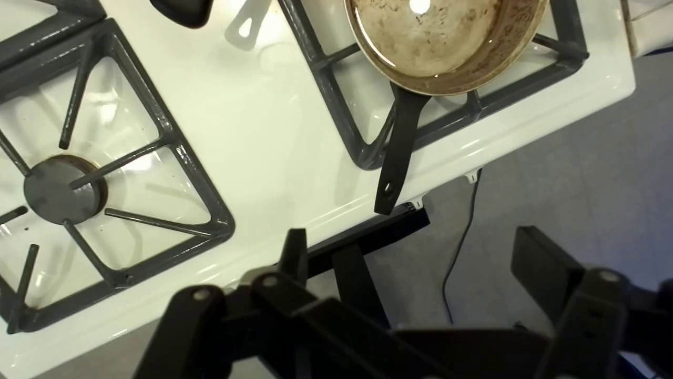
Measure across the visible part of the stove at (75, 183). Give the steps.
True size ≈ 24.9 cm
Endpoints: (5, 40), (126, 288)
Size in pixels = √((126 − 5)² + (288 − 40)²) = 276 px
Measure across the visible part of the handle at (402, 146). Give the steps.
True size ≈ 9.4 cm
Endpoints: (395, 203), (410, 91)
Size in pixels = √((410 − 395)² + (203 − 91)²) = 113 px
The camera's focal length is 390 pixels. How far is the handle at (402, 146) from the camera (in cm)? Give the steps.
Distance from the camera = focal length × true size ÷ size in pixels = 390 × 9.4 ÷ 113 = 32.4 cm
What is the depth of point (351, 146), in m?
0.394
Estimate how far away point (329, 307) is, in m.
0.094
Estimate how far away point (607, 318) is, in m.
0.089
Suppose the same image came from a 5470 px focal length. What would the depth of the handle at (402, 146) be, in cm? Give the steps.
Distance from the camera = focal length × true size ÷ size in pixels = 5470 × 9.4 ÷ 113 = 455.0 cm
